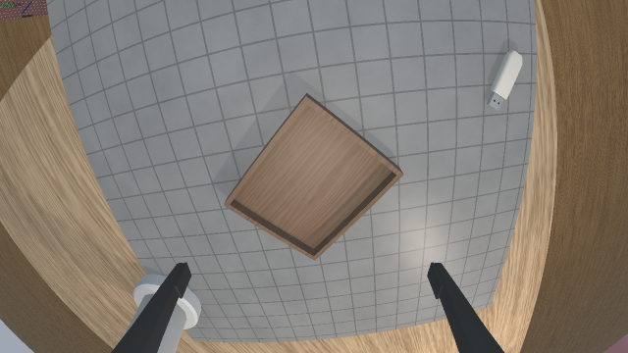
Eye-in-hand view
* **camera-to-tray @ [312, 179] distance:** 9.6 in
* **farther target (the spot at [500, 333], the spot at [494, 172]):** the spot at [500, 333]
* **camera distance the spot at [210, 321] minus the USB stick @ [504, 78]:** 5.8 in
